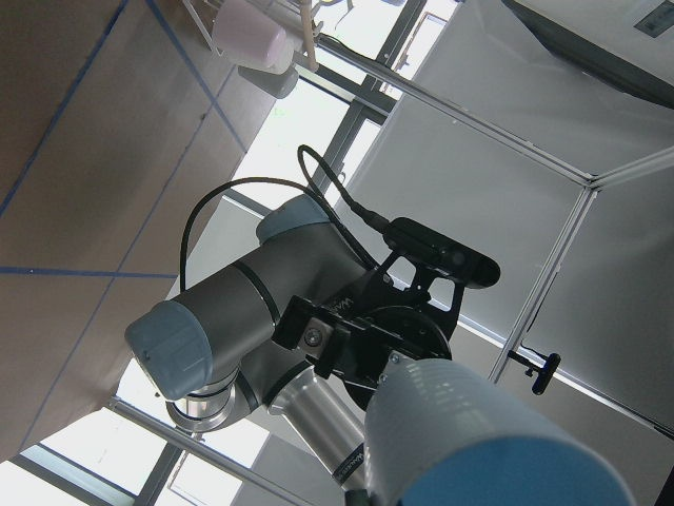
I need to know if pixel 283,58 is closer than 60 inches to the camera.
Yes.

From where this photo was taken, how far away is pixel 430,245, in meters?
Around 0.352 meters.

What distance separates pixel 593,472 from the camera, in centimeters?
Around 12.7 centimeters.

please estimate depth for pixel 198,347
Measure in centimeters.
Around 39.8 centimeters.

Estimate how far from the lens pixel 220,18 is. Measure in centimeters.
Around 66.3 centimeters.

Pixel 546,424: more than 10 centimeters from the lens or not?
Yes.

